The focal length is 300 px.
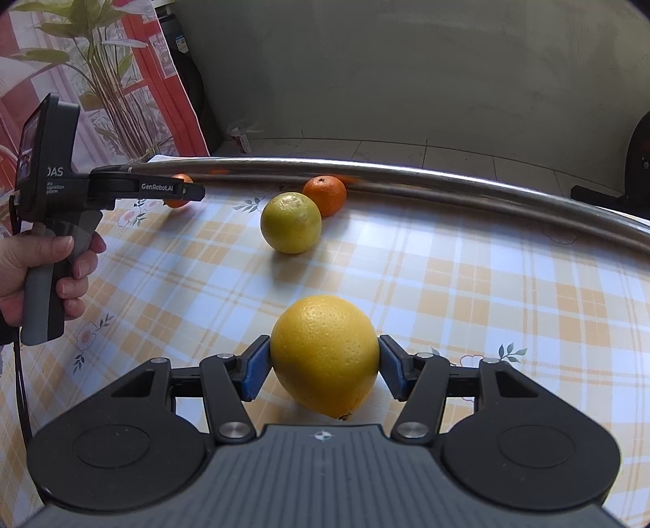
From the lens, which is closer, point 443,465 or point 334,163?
point 443,465

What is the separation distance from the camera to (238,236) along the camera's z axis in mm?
266

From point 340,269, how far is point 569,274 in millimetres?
186

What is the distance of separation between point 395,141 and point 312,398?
1.328 meters

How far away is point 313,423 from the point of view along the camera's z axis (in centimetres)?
15.5

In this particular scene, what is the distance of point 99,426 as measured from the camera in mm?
47

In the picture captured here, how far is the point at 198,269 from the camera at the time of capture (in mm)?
249

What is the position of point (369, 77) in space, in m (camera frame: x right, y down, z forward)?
(0.192, -0.771, 1.044)

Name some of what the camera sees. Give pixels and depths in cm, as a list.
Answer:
- yellow citrus (325,355): 11.3 cm
- greenish fruit (291,222): 21.7 cm

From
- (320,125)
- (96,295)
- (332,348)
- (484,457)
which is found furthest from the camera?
(320,125)

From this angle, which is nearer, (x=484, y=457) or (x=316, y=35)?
(x=484, y=457)

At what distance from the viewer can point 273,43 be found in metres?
1.039

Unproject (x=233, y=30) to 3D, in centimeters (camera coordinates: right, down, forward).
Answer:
(-40.4, -107.8, 101.8)

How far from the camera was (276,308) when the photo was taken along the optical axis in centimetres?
21.1

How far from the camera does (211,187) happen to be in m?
0.331

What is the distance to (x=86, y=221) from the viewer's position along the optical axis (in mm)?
179

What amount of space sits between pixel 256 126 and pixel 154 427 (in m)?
1.567

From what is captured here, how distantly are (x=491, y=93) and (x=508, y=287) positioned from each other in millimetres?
1104
